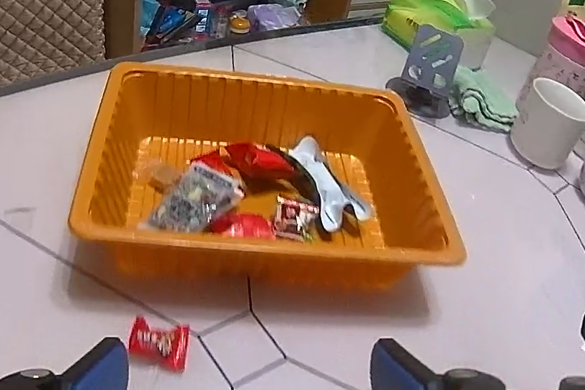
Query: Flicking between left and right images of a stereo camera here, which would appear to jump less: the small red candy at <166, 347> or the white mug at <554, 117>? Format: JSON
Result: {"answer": "the white mug"}
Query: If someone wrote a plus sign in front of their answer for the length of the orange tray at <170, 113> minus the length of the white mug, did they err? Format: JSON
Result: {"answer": "no"}
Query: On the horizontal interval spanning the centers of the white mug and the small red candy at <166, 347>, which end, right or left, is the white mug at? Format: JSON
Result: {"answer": "right"}
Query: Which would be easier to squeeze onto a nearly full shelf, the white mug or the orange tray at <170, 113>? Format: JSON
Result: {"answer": "the white mug"}
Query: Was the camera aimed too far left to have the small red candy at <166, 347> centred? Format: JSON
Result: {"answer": "no"}
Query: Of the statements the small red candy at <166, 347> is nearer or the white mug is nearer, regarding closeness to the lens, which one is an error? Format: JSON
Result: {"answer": "the white mug is nearer"}
